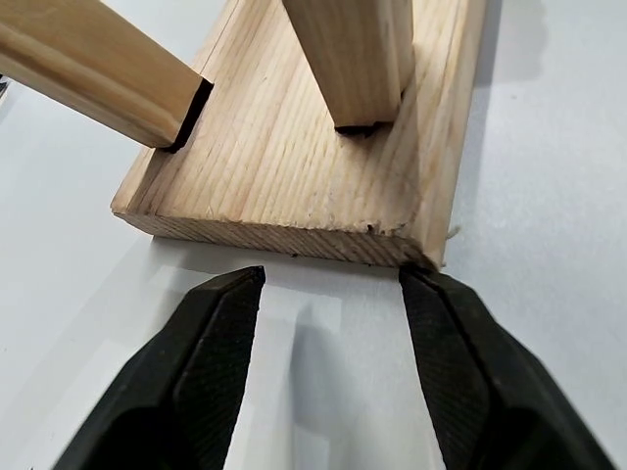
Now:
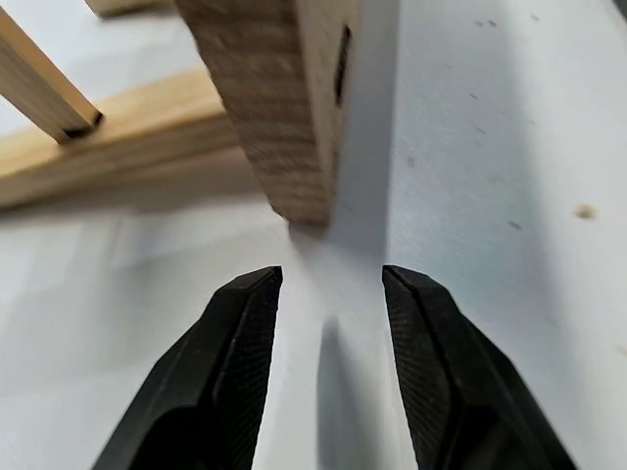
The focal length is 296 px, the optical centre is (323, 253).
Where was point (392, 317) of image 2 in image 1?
on the gripper
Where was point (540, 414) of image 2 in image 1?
on the gripper
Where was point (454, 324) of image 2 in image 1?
on the gripper
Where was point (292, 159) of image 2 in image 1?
moved
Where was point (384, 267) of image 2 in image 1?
on the gripper
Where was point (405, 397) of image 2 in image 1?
on the gripper
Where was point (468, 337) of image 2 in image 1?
on the gripper
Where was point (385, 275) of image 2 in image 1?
on the gripper
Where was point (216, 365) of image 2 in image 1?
on the gripper
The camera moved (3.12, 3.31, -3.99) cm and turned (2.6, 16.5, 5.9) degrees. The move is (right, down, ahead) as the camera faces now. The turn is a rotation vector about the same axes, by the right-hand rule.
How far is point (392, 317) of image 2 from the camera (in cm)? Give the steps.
In image 1: it moves with the camera, so can't triangulate
Depth by eye ≈ 8.9 cm
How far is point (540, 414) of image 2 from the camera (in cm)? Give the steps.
In image 1: it moves with the camera, so can't triangulate
Depth by eye ≈ 5.5 cm
